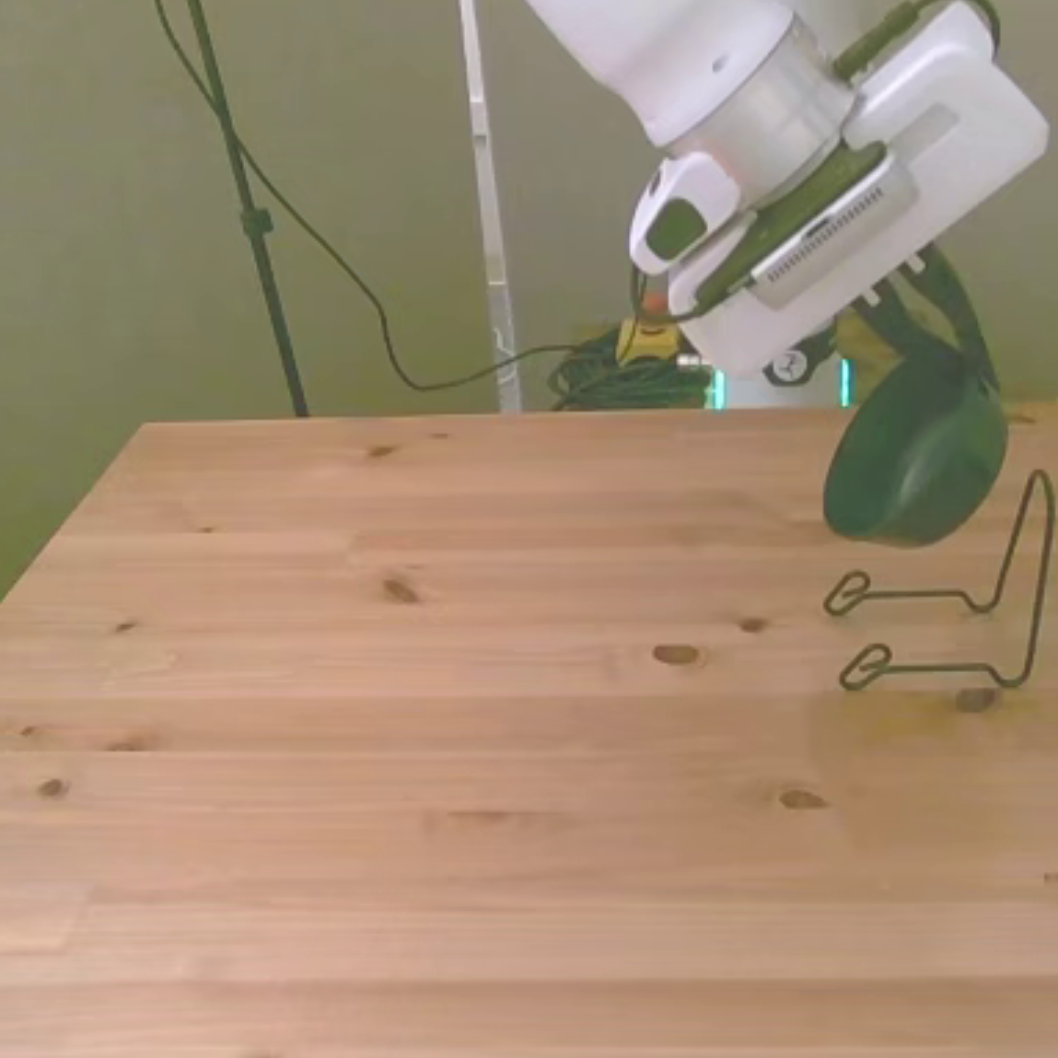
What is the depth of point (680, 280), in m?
0.545
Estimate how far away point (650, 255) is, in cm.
53.3
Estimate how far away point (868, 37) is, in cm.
49.4
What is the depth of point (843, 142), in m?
0.508
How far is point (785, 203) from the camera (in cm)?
51.5
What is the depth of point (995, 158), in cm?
50.6
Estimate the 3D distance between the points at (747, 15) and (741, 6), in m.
0.004
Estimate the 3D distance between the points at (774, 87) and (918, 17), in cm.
7.6
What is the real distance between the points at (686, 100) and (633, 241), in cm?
7.6
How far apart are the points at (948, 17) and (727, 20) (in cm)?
10.3
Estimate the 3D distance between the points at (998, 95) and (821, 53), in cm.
8.1
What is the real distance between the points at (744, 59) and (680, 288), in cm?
11.8
